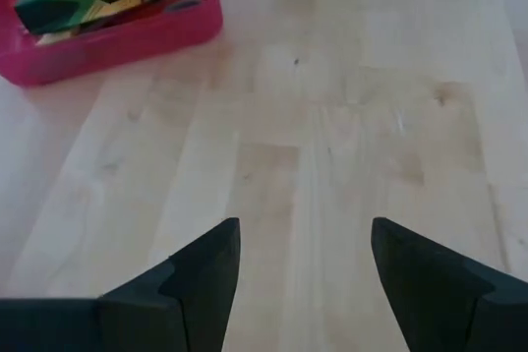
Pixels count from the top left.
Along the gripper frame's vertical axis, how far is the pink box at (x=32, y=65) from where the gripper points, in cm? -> up 5.4
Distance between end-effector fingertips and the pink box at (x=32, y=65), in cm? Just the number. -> 30.1
